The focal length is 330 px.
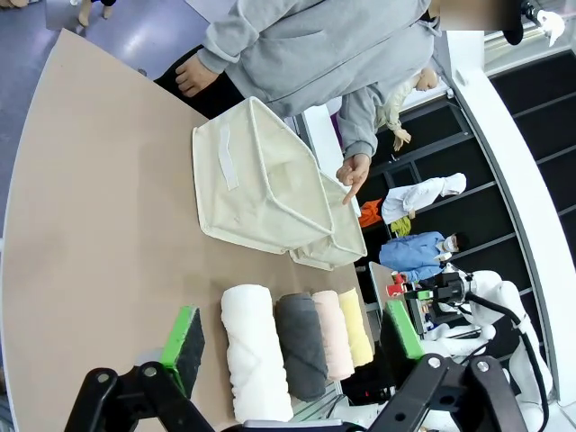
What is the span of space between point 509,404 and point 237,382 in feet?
1.354

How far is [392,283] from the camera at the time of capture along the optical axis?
7.801 feet

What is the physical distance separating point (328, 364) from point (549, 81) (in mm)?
4869

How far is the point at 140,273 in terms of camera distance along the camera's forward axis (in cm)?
37.6

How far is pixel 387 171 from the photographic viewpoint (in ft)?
14.771

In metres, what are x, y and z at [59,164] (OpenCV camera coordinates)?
(-0.264, -0.066, 0.311)

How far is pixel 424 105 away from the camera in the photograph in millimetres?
4206

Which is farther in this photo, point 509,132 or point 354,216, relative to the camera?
point 509,132

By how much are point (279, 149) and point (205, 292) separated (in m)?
0.379

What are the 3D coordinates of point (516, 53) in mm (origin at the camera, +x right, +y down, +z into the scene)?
(3102, -2272, 3226)

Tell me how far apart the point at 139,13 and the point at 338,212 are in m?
1.907

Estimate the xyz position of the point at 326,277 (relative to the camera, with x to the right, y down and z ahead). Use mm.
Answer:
(113, 166, 943)

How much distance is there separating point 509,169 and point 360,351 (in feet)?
12.453

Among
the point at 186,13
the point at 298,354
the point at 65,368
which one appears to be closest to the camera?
the point at 65,368

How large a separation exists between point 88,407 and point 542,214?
174.50 inches

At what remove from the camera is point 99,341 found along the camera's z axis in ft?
0.950

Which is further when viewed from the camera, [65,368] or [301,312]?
[301,312]

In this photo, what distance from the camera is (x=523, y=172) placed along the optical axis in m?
3.327

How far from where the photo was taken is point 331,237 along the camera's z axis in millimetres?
739

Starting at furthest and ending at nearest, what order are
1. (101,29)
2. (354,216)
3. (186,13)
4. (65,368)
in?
(186,13)
(101,29)
(354,216)
(65,368)

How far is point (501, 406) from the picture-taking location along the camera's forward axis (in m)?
0.069

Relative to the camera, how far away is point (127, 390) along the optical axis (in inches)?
3.36

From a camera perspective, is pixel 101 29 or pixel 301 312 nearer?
pixel 301 312
